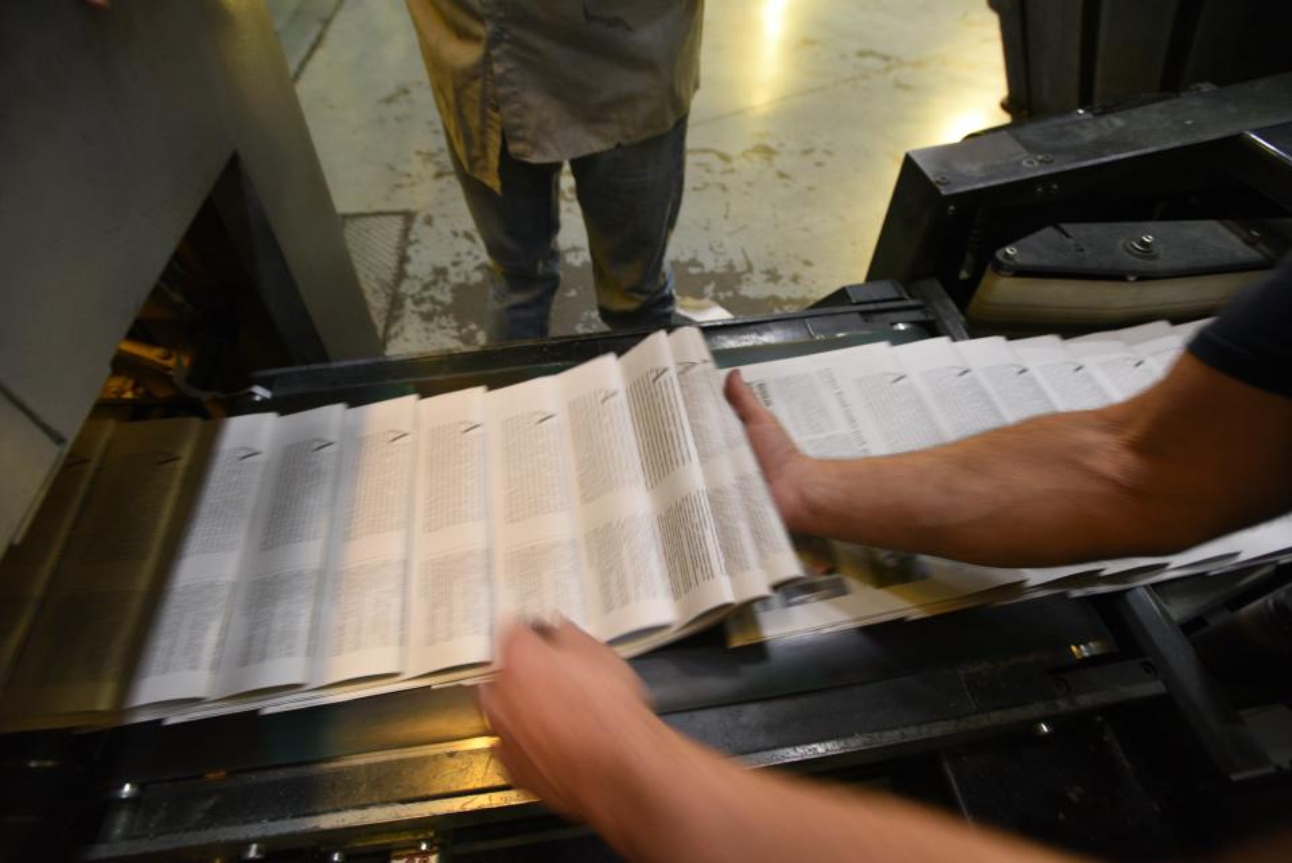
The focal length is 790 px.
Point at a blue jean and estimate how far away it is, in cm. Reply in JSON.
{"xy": [608, 217], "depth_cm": 134.4}
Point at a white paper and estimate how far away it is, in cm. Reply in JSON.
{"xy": [205, 570], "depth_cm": 80.0}
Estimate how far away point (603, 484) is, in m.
0.859
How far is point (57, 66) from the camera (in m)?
0.615
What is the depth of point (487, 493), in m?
0.873
